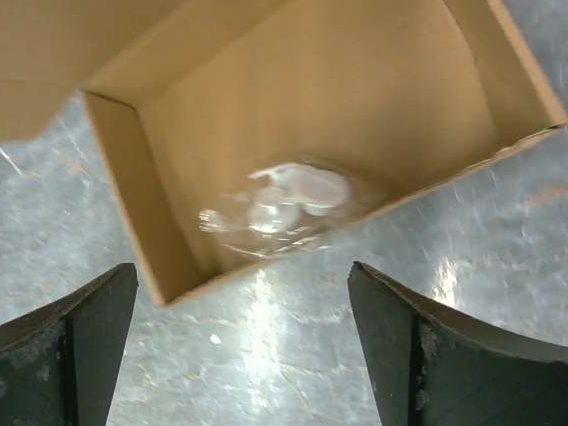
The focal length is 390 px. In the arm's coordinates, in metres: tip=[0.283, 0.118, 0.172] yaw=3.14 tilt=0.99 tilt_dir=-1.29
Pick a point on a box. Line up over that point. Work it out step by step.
Box: at (411, 83)
Spot straight below the gripper: (324, 257)
Offset right in the picture ≈ 0.065 m
Offset up in the picture ≈ 0.120 m
Picture right, in the arm's axes = (cos(yaw), sin(yaw)) = (cos(3.14), sin(3.14)) = (-1.000, 0.002)
Picture up, in the arm's axes = (-sin(yaw), cos(yaw)) = (-0.002, -1.000)
Move = offset right × picture right + offset up × picture up = 0.065 × (-1.000, 0.002) + 0.120 × (-0.002, -1.000) = (-0.065, -0.120) m
Goal = tip + move = (0.283, 0.118) + (-0.065, -0.120) = (0.218, -0.002) m
Length of the move = √((-0.065)² + (-0.120)²) = 0.136 m
Lined up before moving (within 0.02 m)? 0.136 ≥ 0.02, so no
